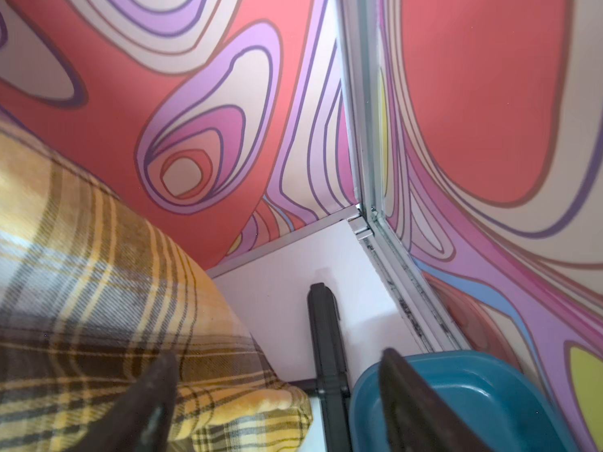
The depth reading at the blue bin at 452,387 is 11.5 in.
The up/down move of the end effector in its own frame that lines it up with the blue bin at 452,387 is 8.0 in down.
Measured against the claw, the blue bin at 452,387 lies right.
